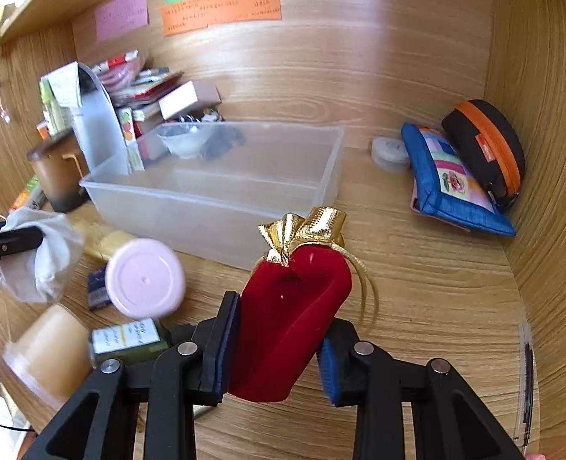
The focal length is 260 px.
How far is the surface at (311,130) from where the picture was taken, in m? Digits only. 0.27
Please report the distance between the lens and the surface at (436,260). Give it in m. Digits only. 0.22
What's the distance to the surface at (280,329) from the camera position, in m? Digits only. 0.09
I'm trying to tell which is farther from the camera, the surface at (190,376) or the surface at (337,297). surface at (337,297)
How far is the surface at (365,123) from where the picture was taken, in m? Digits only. 0.37
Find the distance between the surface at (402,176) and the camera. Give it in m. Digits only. 0.34
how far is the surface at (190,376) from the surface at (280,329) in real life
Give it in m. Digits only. 0.04
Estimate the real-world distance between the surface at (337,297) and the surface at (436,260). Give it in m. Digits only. 0.19
